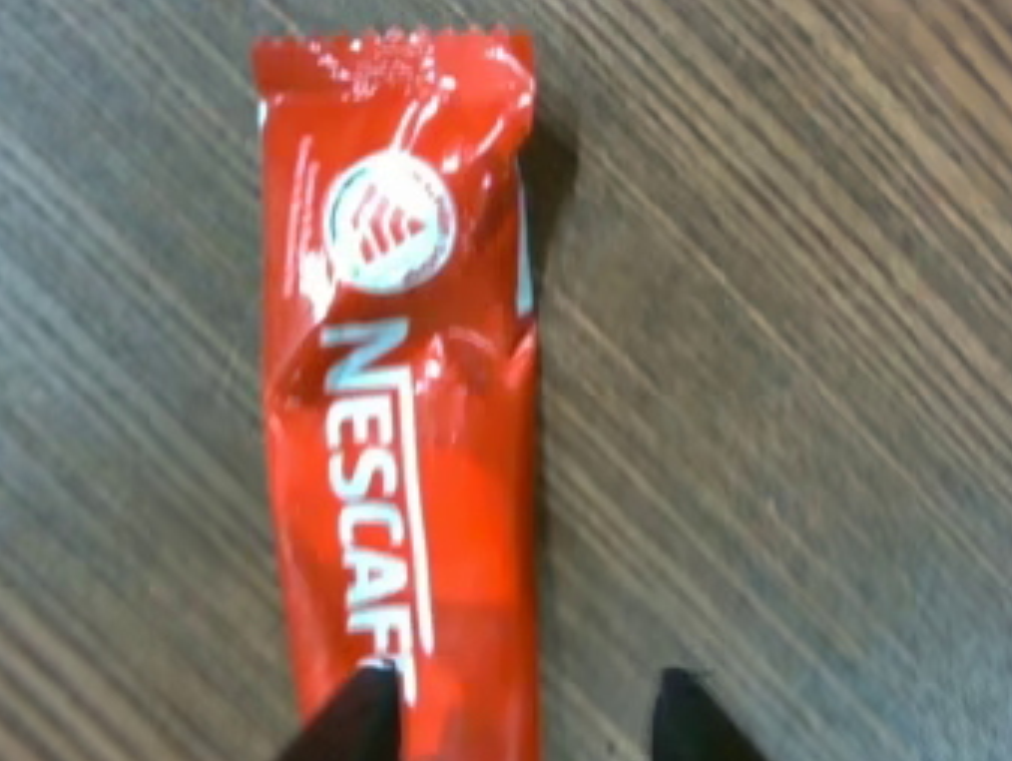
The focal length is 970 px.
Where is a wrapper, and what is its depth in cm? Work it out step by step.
Pixel: (396, 109)
Endpoints: (272, 467), (535, 465)
Size in the image = √((535 − 272)² + (467 − 465)²) = 263 px
Real size ≈ 3.0 cm
Distance from the camera = focal length × real size ÷ size in the image = 970 × 3.0 ÷ 263 = 11.1 cm
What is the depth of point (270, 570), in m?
0.124
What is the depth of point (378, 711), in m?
0.087
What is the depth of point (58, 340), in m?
0.122
